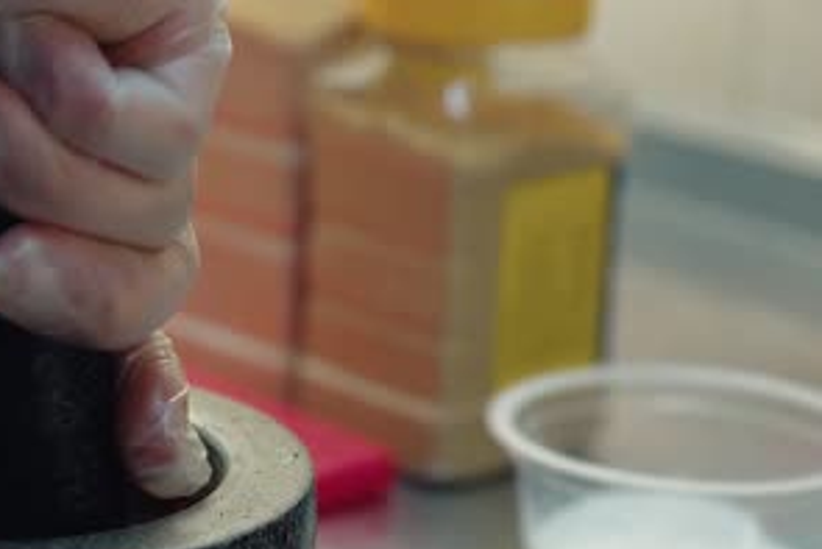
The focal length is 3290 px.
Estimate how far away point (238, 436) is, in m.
0.753
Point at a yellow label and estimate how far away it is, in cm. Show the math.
Position in the image: (550, 274)
Edges: (533, 374), (569, 174)
Apparent size = sqrt((569 - 533)^2 + (374 - 174)^2) = 203 px
Actual size: about 6.3 cm
Distance from the camera = focal length * actual size / apparent size = 3290 * 6.3 / 203 = 102.1 cm
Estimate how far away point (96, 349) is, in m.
0.704
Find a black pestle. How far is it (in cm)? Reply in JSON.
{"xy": [18, 397], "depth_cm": 70.0}
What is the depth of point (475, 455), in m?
1.005
